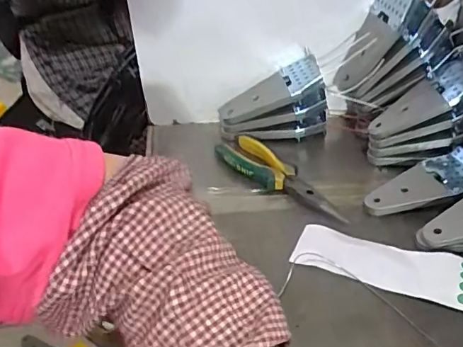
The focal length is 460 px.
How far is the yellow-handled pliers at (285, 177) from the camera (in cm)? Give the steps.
Opposite edges: (219, 143), (347, 223)
True size parallel to the image plane ≈ 17.8 cm
Size in the image = √((347 − 219)² + (223 − 143)²) = 151 px
Depth = focal length × true size ÷ size in the image = 460 × 17.8 ÷ 151 = 54.2 cm
